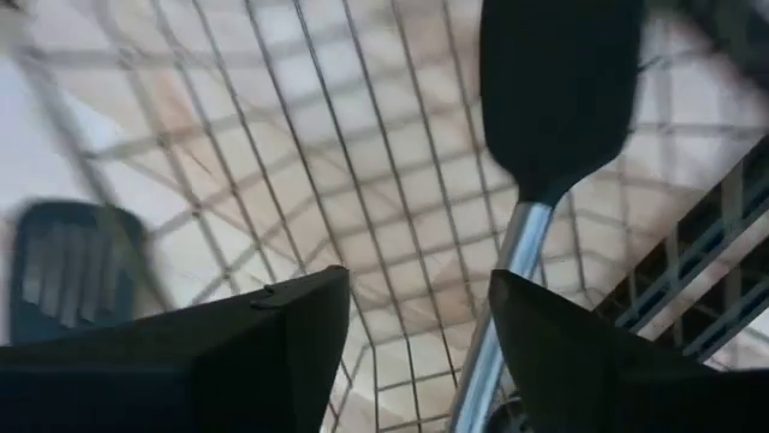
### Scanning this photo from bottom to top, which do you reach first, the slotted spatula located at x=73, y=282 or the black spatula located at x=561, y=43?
the slotted spatula

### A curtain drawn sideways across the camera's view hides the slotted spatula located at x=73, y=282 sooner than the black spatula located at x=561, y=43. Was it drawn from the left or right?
left

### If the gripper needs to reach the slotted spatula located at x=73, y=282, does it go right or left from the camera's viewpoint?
left

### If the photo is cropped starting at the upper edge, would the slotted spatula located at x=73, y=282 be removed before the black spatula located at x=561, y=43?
no

